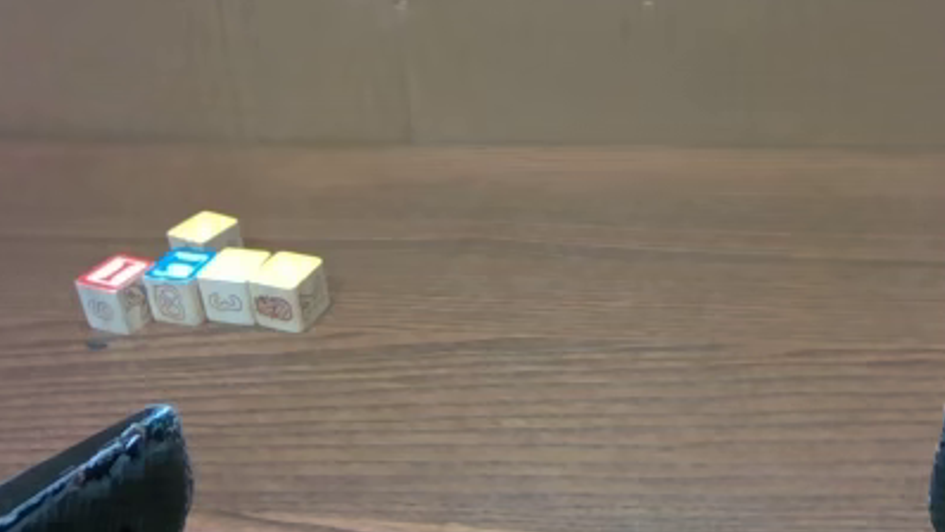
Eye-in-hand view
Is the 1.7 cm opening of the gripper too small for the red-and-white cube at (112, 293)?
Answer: yes
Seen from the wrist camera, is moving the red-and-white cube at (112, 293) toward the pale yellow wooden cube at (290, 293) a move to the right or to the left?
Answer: right
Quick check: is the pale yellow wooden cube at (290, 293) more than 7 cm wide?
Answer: no
